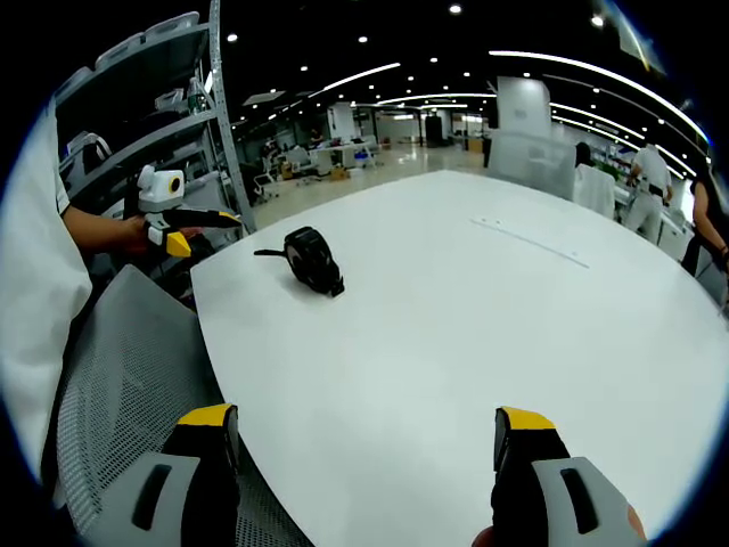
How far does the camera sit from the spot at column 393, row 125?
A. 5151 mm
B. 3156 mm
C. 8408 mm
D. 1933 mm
A.
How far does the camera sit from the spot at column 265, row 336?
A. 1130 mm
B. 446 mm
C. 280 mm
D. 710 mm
C.
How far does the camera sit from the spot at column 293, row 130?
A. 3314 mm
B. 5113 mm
B.
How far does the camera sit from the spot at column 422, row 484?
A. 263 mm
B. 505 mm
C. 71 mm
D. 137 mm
D.
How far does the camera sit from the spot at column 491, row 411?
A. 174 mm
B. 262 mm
A.
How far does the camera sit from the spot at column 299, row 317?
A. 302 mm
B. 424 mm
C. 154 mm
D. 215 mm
A.
